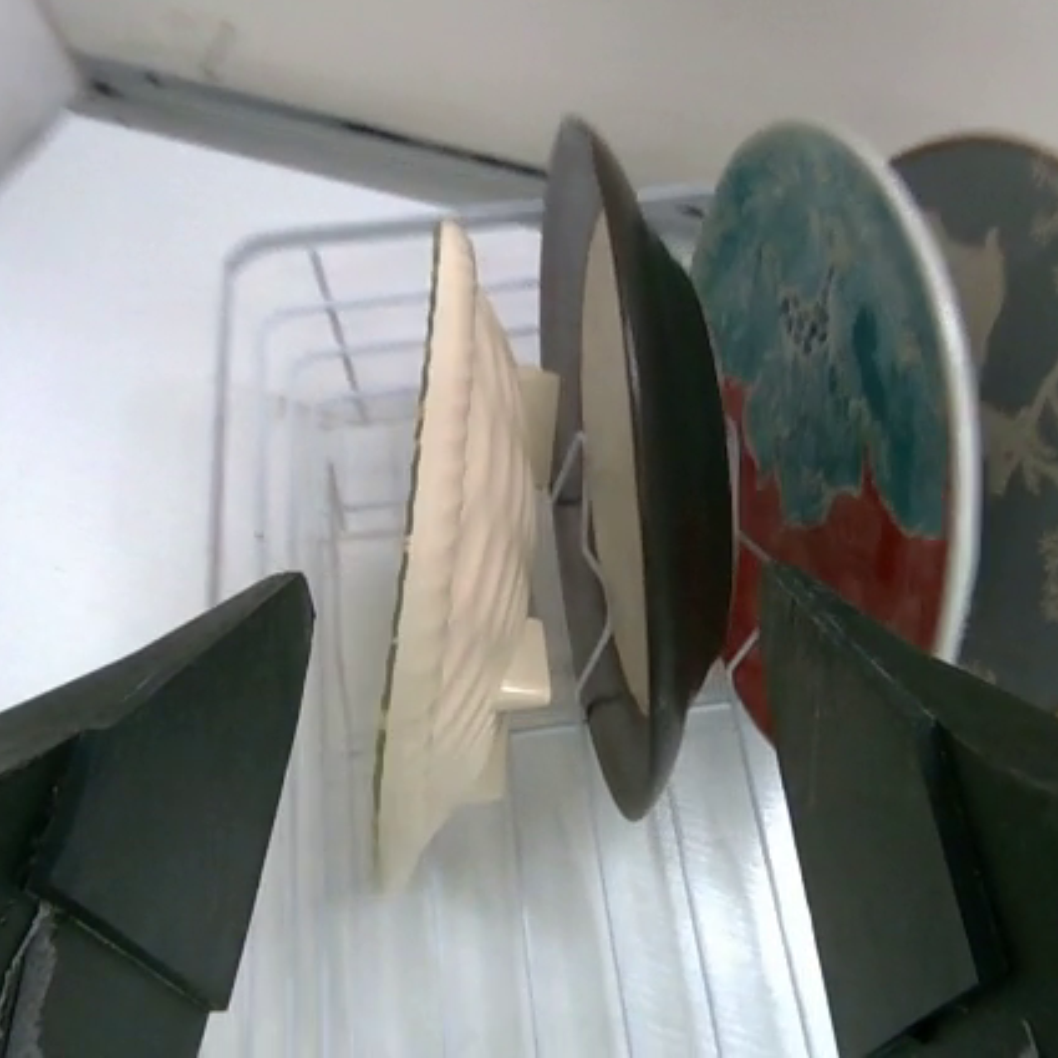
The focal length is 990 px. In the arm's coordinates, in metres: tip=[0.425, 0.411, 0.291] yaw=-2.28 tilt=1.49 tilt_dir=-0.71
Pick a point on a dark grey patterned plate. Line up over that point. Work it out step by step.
Dark grey patterned plate: at (1049, 411)
Going straight down, the gripper lands at: (559, 929)
Gap right in the image ≈ 0.147 m
Gap up in the image ≈ 0.109 m
Image right, in the arm's axes = (cos(yaw), sin(yaw)) = (cos(-2.28), sin(-2.28)) = (-0.651, -0.759)
Image up, in the arm's axes = (-sin(yaw), cos(yaw)) = (0.759, -0.651)
Move = gap right * image right + gap up * image up = 0.147 * (-0.651, -0.759) + 0.109 * (0.759, -0.651) = (-0.013, -0.183) m
Target = tip + move = (0.425, 0.411) + (-0.013, -0.183) = (0.412, 0.228) m
Distance to move = sqrt((-0.013)^2 + (-0.183)^2) = 0.183 m
Lined up already (within 0.02 m)? 0.183 >= 0.02, so no
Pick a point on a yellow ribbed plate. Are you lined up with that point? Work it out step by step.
Yellow ribbed plate: at (464, 561)
Going straight down, the gripper lands at: (559, 929)
Gap right in the image ≈ -0.016 m
Gap up in the image ≈ 0.029 m
Image right, in the arm's axes = (cos(yaw), sin(yaw)) = (cos(-2.28), sin(-2.28)) = (-0.651, -0.759)
Image up, in the arm's axes = (-sin(yaw), cos(yaw)) = (0.759, -0.651)
Move = gap right * image right + gap up * image up = -0.016 * (-0.651, -0.759) + 0.029 * (0.759, -0.651) = (0.032, -0.007) m
Target = tip + move = (0.425, 0.411) + (0.032, -0.007) = (0.457, 0.404) m
Distance to move = sqrt(0.032^2 + (-0.007)^2) = 0.033 m
Lined up (within 0.02 m)? 0.033 >= 0.02, so no
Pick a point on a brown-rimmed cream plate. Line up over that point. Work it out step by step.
Brown-rimmed cream plate: at (643, 486)
Going straight down, the gripper lands at: (559, 929)
Gap right in the image ≈ 0.023 m
Gap up in the image ≈ 0.055 m
Image right, in the arm's axes = (cos(yaw), sin(yaw)) = (cos(-2.28), sin(-2.28)) = (-0.651, -0.759)
Image up, in the arm's axes = (-sin(yaw), cos(yaw)) = (0.759, -0.651)
Move = gap right * image right + gap up * image up = 0.023 * (-0.651, -0.759) + 0.055 * (0.759, -0.651) = (0.027, -0.053) m
Target = tip + move = (0.425, 0.411) + (0.027, -0.053) = (0.452, 0.358) m
Distance to move = sqrt(0.027^2 + (-0.053)^2) = 0.059 m
Lined up already (within 0.02 m)? 0.059 >= 0.02, so no
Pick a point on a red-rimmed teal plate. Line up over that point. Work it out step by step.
Red-rimmed teal plate: at (837, 362)
Going straight down, the gripper lands at: (559, 929)
Gap right in the image ≈ 0.093 m
Gap up in the image ≈ 0.143 m
Image right, in the arm's axes = (cos(yaw), sin(yaw)) = (cos(-2.28), sin(-2.28)) = (-0.651, -0.759)
Image up, in the arm's axes = (-sin(yaw), cos(yaw)) = (0.759, -0.651)
Move = gap right * image right + gap up * image up = 0.093 * (-0.651, -0.759) + 0.143 * (0.759, -0.651) = (0.048, -0.164) m
Target = tip + move = (0.425, 0.411) + (0.048, -0.164) = (0.473, 0.247) m
Distance to move = sqrt(0.048^2 + (-0.164)^2) = 0.171 m
Lined up already (within 0.02 m)? 0.171 >= 0.02, so no
